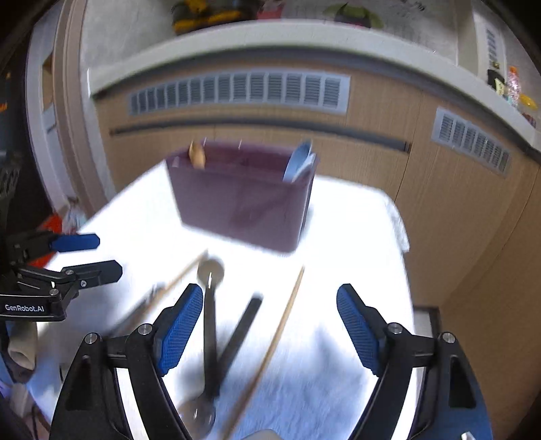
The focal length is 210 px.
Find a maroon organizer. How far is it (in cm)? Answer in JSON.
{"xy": [239, 197], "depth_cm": 22.2}
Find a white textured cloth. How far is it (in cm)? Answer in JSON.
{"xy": [314, 390], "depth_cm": 13.4}
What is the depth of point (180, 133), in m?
0.462
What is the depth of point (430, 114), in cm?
27.6
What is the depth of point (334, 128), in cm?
37.4
